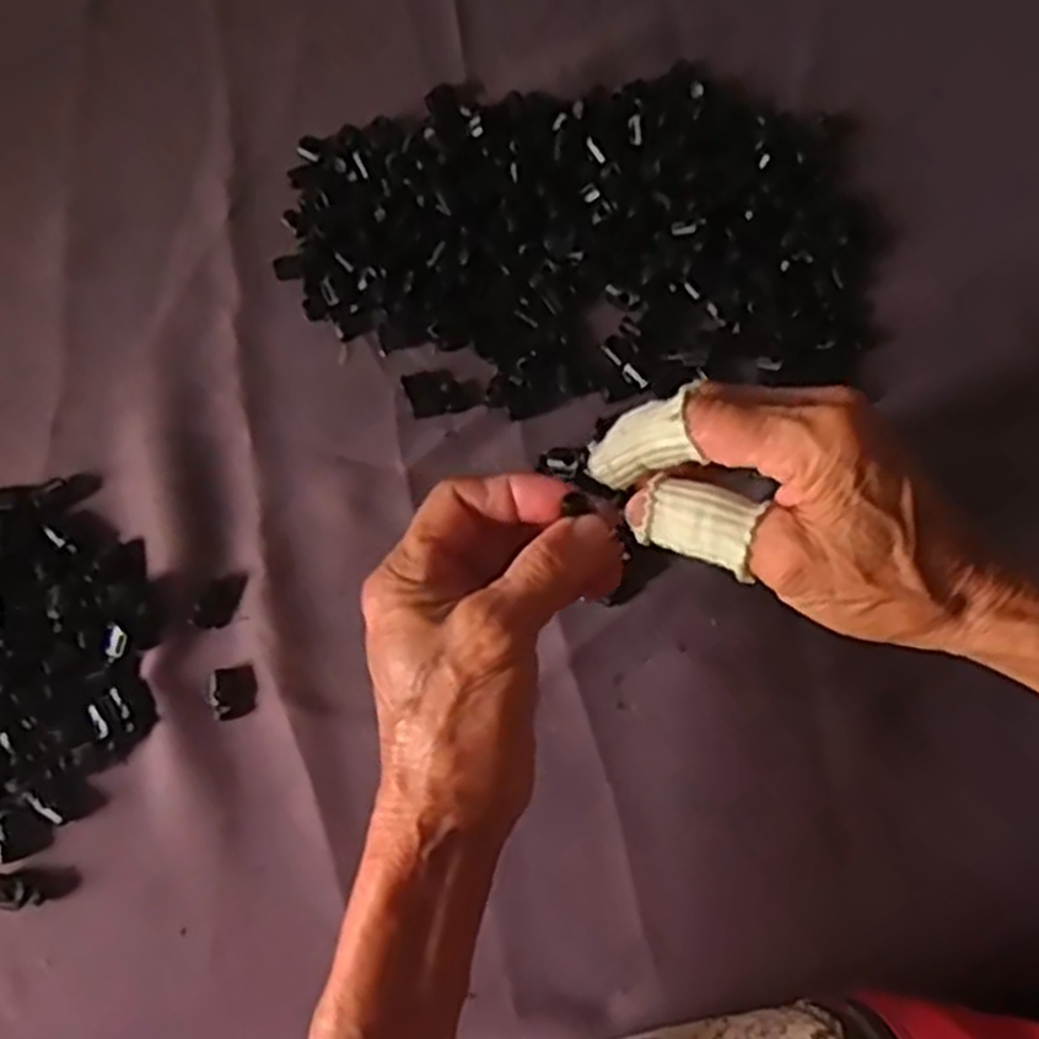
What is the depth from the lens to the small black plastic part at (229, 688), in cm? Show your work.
Edge pixels: (232, 666), (232, 719)
True size across the line of sight: about 2.2 cm
Apparent size = 719 - 666 = 53 px
Focal length: about 970 px
Depth = focal length * true size / apparent size = 970 * 2.2 / 53 = 40.3 cm
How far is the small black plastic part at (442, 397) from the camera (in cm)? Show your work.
Edge pixels: (406, 398), (481, 386)
True size across the line of sight: about 3.4 cm
Apparent size = sqrt((481 - 406)^2 + (398 - 386)^2) = 76 px
Depth = focal length * true size / apparent size = 970 * 3.4 / 76 = 43.4 cm
